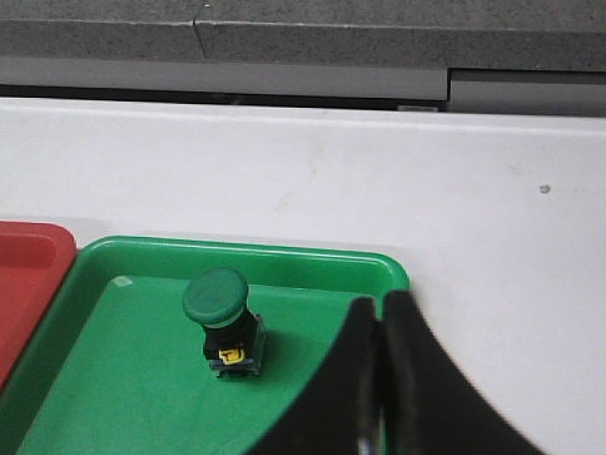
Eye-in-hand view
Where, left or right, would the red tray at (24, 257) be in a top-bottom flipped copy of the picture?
Left.
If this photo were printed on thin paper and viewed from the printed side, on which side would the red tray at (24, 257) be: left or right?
Left.
